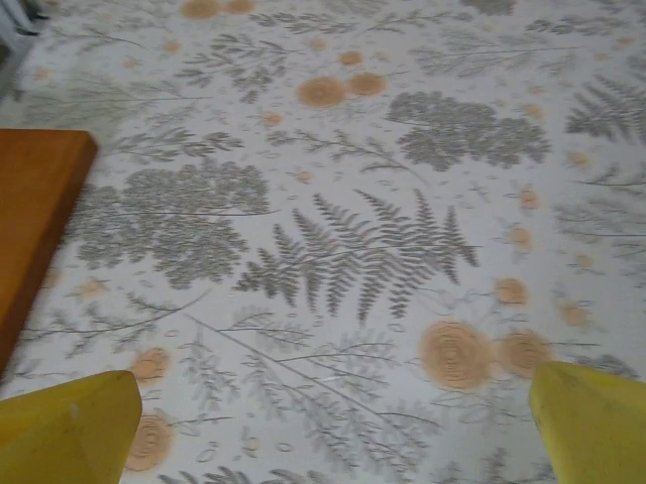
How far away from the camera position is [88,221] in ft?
0.895

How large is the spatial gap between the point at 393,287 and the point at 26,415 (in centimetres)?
20.2

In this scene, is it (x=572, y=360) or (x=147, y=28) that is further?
(x=147, y=28)

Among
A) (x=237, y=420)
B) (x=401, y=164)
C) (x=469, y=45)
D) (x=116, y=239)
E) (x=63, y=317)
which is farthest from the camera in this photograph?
(x=469, y=45)

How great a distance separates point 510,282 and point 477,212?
0.182ft

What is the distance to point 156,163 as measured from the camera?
0.299 meters

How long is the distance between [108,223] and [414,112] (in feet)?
0.825

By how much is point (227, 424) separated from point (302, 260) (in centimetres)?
10.5

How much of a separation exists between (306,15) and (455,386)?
14.75 inches

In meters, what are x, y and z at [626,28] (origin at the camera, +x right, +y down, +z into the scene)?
(0.300, -0.215, 0.391)

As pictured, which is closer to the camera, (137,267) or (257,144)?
(137,267)

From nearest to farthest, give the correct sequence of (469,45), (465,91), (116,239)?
(116,239)
(465,91)
(469,45)

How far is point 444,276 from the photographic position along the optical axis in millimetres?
252

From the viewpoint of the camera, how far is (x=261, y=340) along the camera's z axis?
231 millimetres

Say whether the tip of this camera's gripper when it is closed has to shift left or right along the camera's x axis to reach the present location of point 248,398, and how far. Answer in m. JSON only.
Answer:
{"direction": "left", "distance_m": 0.044}

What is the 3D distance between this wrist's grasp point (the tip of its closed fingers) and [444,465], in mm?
144

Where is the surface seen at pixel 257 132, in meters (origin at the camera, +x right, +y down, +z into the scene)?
(-0.055, -0.089, 0.316)

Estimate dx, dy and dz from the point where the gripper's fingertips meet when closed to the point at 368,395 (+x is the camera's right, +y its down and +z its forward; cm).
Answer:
(2.2, 5.0, 12.2)

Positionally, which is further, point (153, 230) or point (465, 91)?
point (465, 91)

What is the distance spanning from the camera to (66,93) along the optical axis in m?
0.340

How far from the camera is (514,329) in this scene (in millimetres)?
235

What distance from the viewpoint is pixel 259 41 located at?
1.238 ft

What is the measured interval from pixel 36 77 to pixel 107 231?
0.650ft

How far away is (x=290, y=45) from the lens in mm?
375

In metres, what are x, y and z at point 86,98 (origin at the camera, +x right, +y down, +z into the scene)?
(-0.208, -0.125, 0.337)

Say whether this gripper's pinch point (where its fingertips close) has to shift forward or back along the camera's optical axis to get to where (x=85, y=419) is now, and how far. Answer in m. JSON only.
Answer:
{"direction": "back", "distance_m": 0.018}

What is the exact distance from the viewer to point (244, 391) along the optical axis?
21.6 cm
